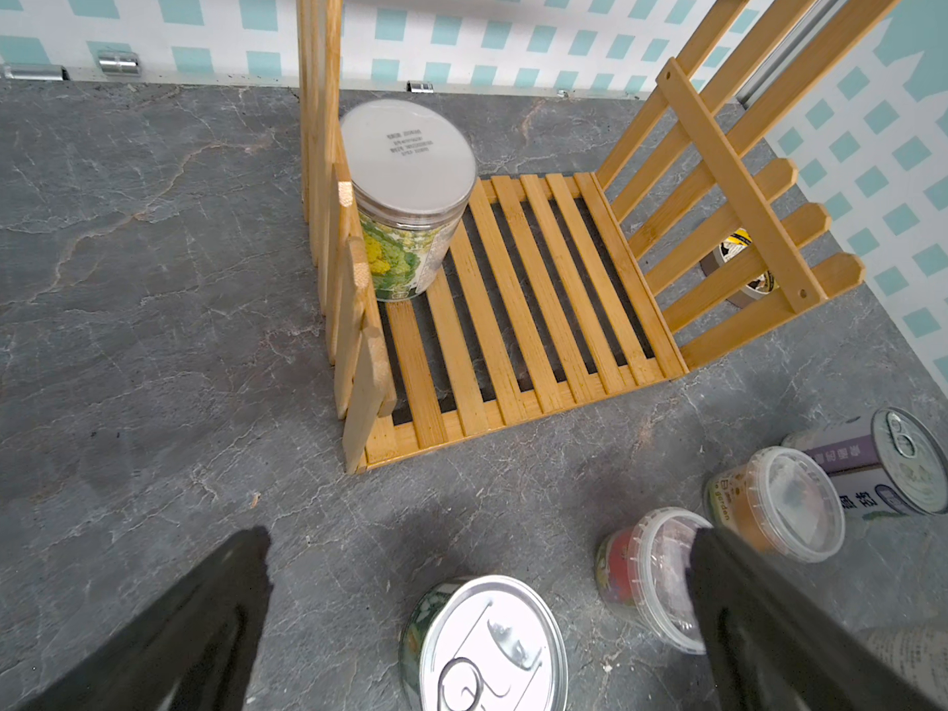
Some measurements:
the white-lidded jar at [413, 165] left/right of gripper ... Left
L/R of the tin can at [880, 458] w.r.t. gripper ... Right
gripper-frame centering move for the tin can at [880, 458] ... Right 29.8 cm, down 15.2 cm
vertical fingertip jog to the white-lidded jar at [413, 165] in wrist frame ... Up 4.0 cm
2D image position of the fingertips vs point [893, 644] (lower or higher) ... Higher
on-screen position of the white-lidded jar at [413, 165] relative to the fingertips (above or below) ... Above
